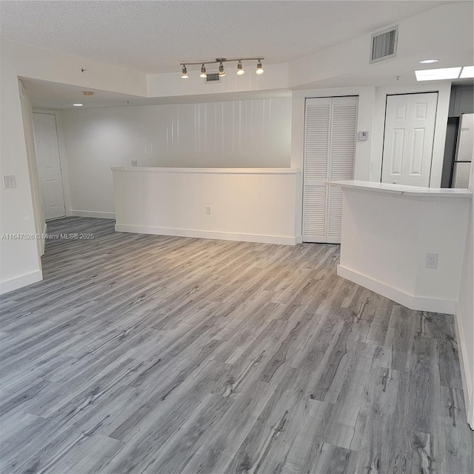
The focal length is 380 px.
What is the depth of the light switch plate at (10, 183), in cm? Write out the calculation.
Edge pixels: (9, 175), (9, 189)
Real size ≈ 13.7 cm
Apparent size = 189 - 175 = 14 px
Distance from the camera = focal length · real size / apparent size = 380 · 13.7 / 14 = 371.9 cm
